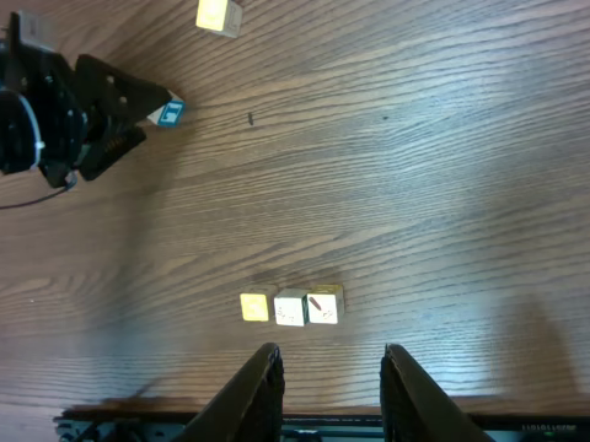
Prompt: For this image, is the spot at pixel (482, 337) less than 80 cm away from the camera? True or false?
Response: True

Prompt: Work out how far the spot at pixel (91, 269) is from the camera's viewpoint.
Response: Roughly 55 cm

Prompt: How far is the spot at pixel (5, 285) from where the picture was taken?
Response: Roughly 63 cm

